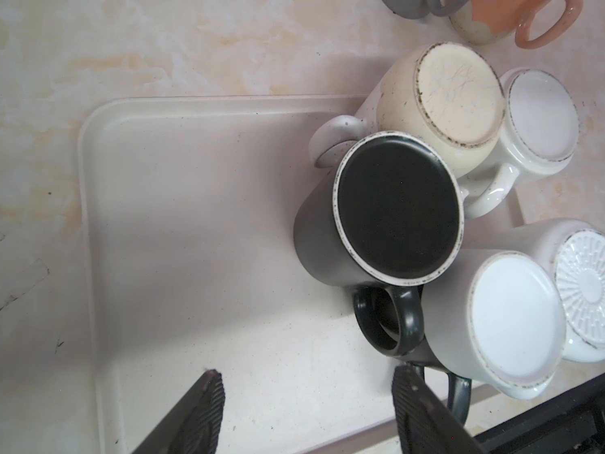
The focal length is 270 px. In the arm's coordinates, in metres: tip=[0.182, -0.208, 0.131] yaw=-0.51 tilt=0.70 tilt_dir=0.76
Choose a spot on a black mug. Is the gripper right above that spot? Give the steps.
Black mug: at (397, 211)
Going straight down, the gripper lands at: (265, 335)
Error right in the picture: about 0.059 m
Error up in the picture: about 0.069 m
Picture right, in the arm's axes = (cos(yaw), sin(yaw)) = (cos(-0.51), sin(-0.51)) = (0.873, -0.488)
Picture up, in the arm's axes = (-sin(yaw), cos(yaw)) = (0.488, 0.873)
Move = error right * picture right + error up * picture up = 0.059 * (0.873, -0.488) + 0.069 * (0.488, 0.873) = (0.085, 0.031) m
Goal = tip + move = (0.182, -0.208) + (0.085, 0.031) = (0.267, -0.177) m
Length of the move = sqrt(0.085^2 + 0.031^2) = 0.090 m
Lined up (within 0.02 m)? 0.090 >= 0.02, so no
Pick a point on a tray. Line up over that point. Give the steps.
Tray: at (165, 211)
Going straight down, the gripper lands at: (265, 335)
Error right in the picture: about -0.077 m
Error up in the picture: about 0.086 m
Picture right, in the arm's axes = (cos(yaw), sin(yaw)) = (cos(-0.51), sin(-0.51)) = (0.873, -0.488)
Picture up, in the arm's axes = (-sin(yaw), cos(yaw)) = (0.488, 0.873)
Move = error right * picture right + error up * picture up = -0.077 * (0.873, -0.488) + 0.086 * (0.488, 0.873) = (-0.025, 0.113) m
Goal = tip + move = (0.182, -0.208) + (-0.025, 0.113) = (0.157, -0.095) m
Length of the move = sqrt((-0.025)^2 + 0.113^2) = 0.116 m
Already lined up (within 0.02 m)? 0.116 >= 0.02, so no
